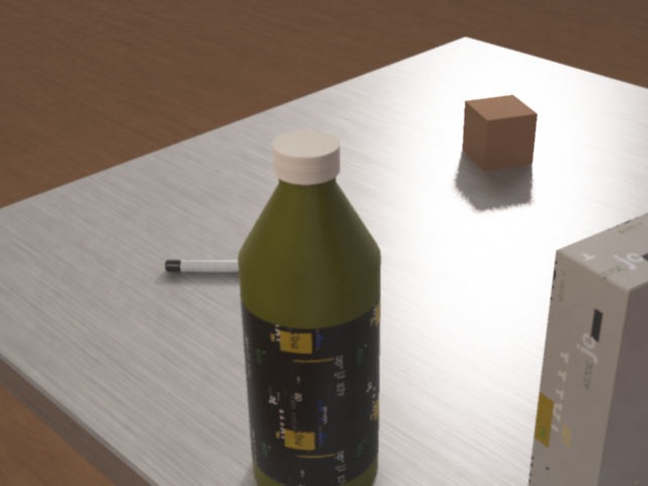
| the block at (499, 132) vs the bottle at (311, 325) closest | The bottle. |
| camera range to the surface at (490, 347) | 24.4 in. |
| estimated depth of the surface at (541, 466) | 18.3 in. |
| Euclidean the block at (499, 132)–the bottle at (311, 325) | 16.9 in. |
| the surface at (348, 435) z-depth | 19.0 in. |
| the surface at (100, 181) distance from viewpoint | 32.8 in. |
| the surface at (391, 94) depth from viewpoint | 39.2 in. |
